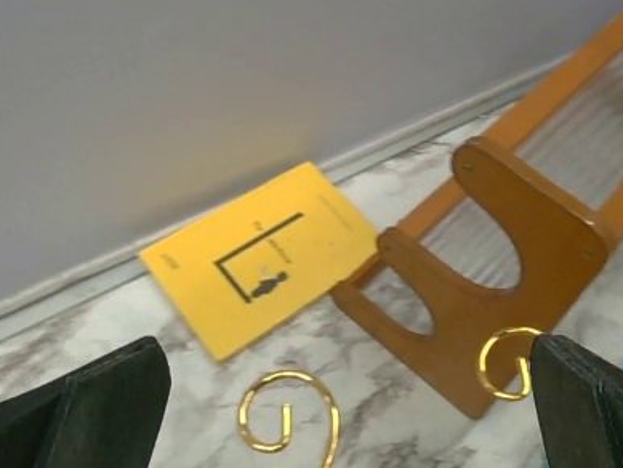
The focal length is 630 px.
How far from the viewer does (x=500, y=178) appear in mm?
356

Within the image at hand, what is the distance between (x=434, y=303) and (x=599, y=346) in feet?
0.805

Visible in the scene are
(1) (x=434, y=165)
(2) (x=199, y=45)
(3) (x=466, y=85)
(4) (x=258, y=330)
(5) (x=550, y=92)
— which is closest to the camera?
(5) (x=550, y=92)

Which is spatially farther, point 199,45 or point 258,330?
point 258,330

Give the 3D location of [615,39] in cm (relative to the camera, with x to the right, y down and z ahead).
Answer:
(22.0, -14.1, 44.0)

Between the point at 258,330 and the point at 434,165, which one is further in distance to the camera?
the point at 434,165

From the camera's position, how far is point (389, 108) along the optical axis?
76.0 centimetres

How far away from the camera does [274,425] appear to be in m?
0.570

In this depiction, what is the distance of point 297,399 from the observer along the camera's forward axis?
58.4 cm

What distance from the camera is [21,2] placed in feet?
1.453

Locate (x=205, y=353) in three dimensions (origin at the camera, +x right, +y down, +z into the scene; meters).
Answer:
(-0.100, 0.115, 0.609)

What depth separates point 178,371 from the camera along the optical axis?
0.599m

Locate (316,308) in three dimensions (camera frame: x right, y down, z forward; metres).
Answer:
(0.006, 0.076, 0.639)

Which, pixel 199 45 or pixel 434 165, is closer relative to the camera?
pixel 199 45

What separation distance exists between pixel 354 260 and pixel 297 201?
96 mm

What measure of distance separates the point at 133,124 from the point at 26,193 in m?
0.107

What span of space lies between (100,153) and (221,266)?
0.517ft

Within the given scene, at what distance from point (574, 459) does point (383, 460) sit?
1.538 feet

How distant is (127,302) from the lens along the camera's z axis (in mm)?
639

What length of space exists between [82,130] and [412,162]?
371mm

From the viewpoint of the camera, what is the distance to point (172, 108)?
0.581 meters

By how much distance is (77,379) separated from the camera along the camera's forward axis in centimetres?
11.4

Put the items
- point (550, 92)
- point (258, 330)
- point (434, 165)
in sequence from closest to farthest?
point (550, 92) → point (258, 330) → point (434, 165)
